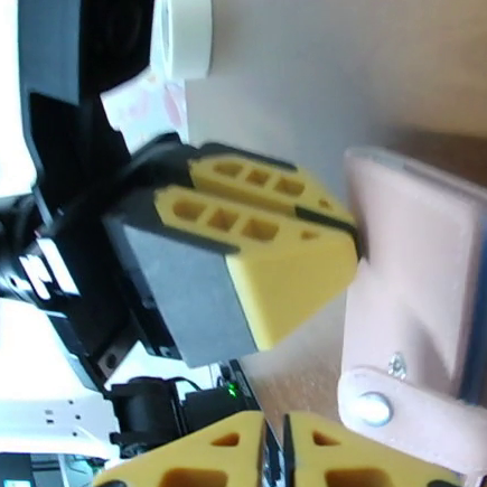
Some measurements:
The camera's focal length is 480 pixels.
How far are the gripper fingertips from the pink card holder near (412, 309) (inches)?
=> 1.7 inches
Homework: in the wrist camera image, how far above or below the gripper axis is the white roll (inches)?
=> 1.6 inches up
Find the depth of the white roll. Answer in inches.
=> 14.8 inches
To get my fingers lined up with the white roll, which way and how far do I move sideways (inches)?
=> 3.8 inches left
